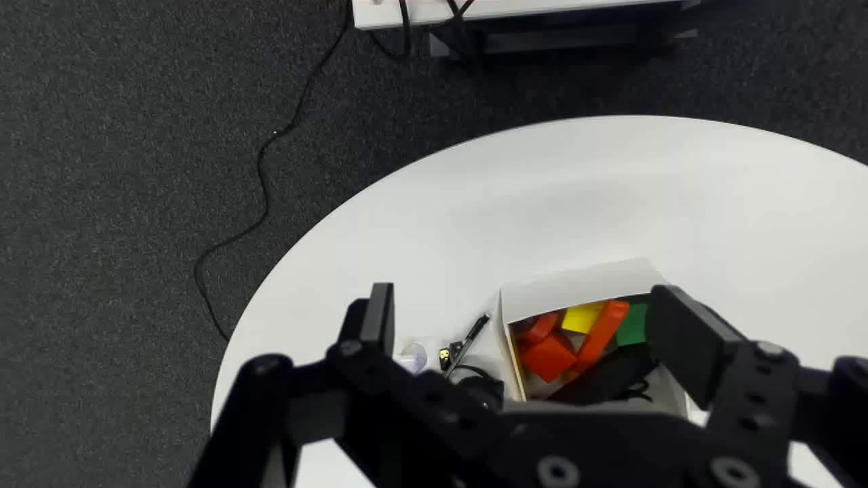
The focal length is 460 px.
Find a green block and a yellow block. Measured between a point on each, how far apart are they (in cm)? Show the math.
Green block: pixel (631, 329), depth ≈ 53.9 cm
Yellow block: pixel (580, 316), depth ≈ 54.3 cm
Offset in the image plane ≈ 6.1 cm
Depth offset = 54.3 - 53.9 = 0.4 cm
Straight-line distance = √(offset in the image plane² + depth offset²) = √(6.1² + 0.4²) = 6.1 cm
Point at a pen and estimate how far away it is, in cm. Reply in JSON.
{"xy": [483, 319], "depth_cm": 61.1}
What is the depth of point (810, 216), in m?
0.518
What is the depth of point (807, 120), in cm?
115.1
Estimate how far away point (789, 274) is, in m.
0.542
